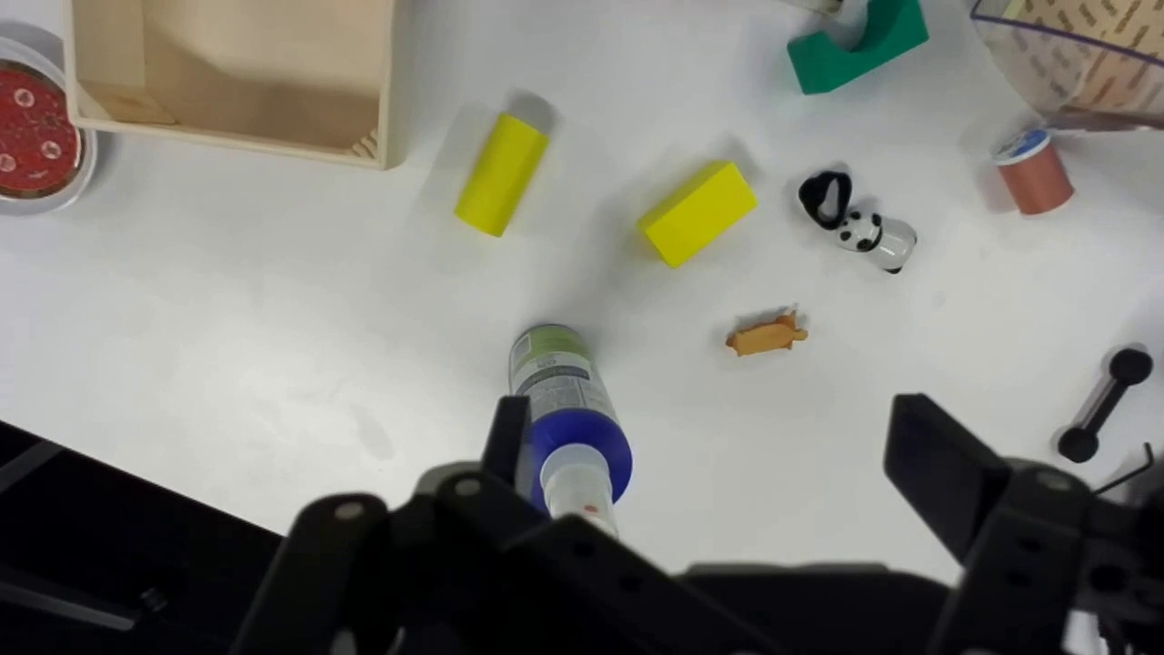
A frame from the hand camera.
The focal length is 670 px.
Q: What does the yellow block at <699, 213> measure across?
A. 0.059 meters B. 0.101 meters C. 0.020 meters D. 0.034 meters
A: D. 0.034 meters
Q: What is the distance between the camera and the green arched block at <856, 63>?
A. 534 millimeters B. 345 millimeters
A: B. 345 millimeters
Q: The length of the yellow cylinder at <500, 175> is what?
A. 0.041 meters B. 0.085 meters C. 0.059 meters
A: C. 0.059 meters
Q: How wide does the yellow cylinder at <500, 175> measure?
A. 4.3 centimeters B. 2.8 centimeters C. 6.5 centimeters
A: B. 2.8 centimeters
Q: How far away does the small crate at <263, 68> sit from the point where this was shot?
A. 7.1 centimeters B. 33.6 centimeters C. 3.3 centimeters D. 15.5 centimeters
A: B. 33.6 centimeters
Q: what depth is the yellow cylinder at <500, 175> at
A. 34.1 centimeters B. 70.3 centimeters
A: A. 34.1 centimeters
